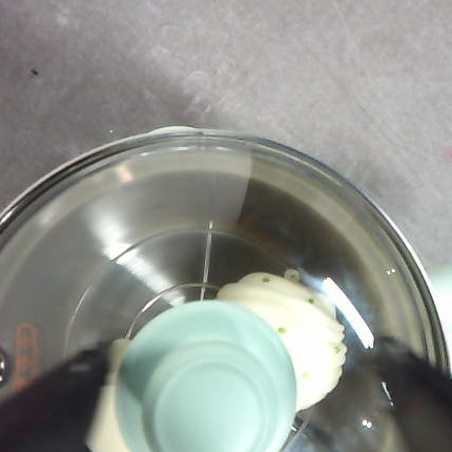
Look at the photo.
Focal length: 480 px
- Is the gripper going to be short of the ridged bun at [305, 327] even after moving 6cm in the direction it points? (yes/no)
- no
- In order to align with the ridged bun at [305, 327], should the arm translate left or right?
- right
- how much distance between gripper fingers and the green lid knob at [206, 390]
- 22mm
